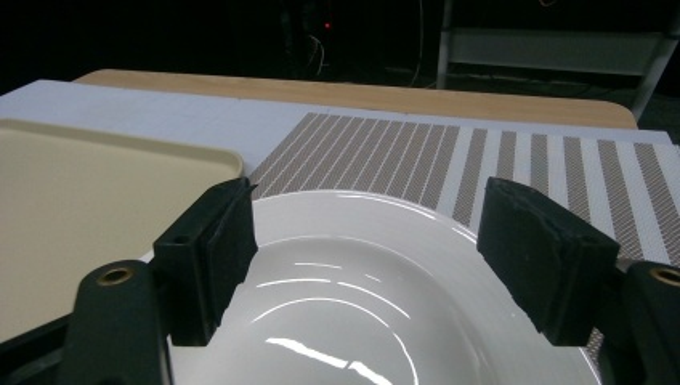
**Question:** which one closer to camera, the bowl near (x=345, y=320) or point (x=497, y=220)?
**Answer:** Point (x=497, y=220)

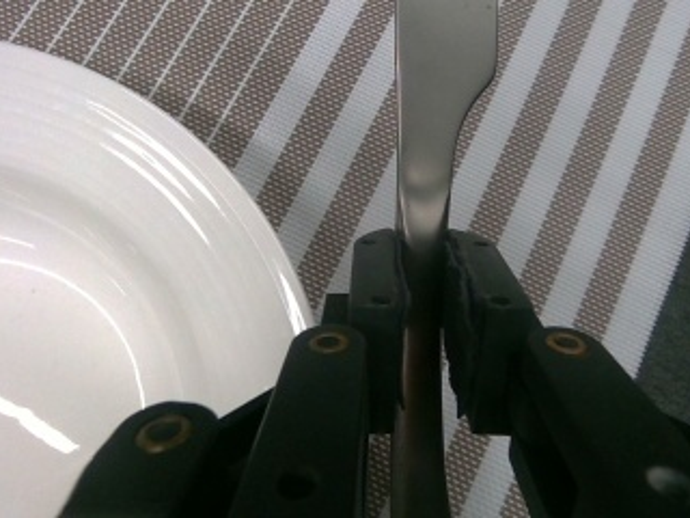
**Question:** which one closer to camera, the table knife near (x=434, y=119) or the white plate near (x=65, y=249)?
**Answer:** The table knife

